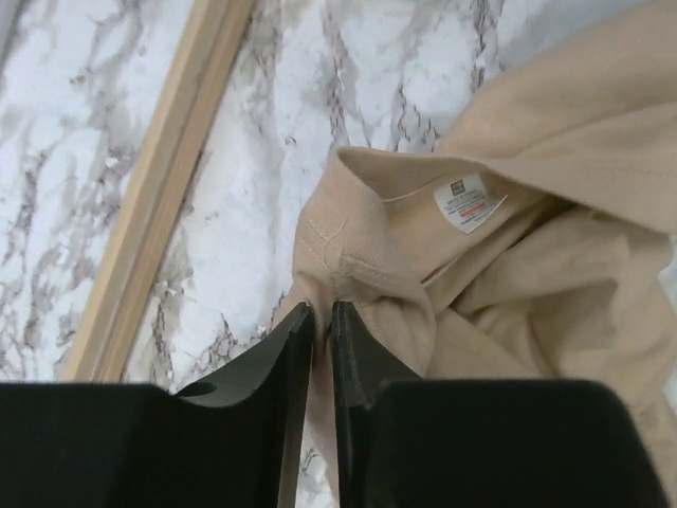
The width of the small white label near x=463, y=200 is 23 mm.
